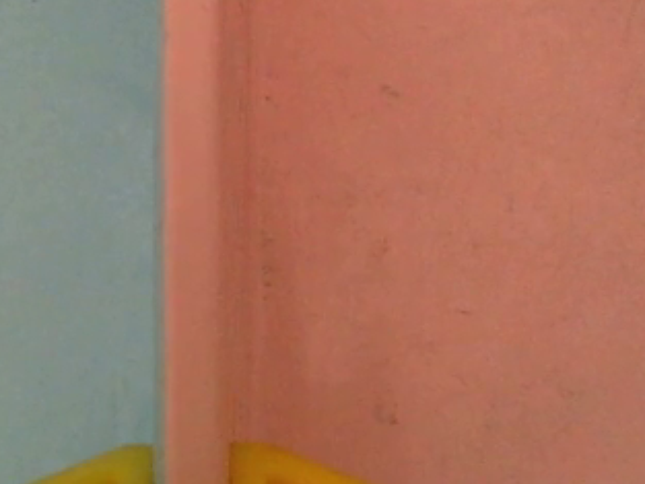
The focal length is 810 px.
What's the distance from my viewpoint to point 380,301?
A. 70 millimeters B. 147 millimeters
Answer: B. 147 millimeters
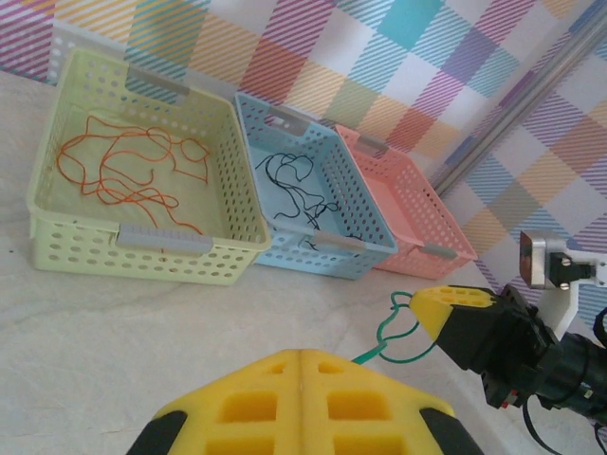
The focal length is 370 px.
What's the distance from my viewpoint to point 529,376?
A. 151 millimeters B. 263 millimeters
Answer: B. 263 millimeters
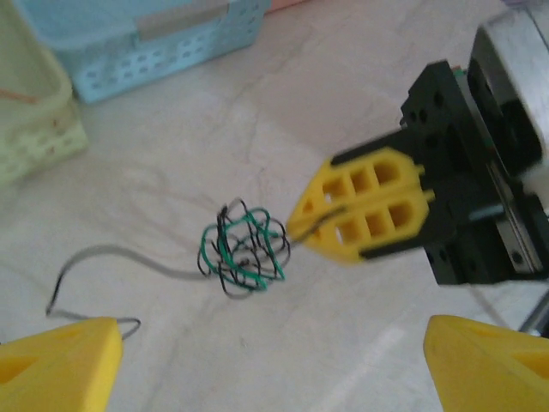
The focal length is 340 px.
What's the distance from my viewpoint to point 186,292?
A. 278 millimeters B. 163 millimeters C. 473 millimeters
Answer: A. 278 millimeters
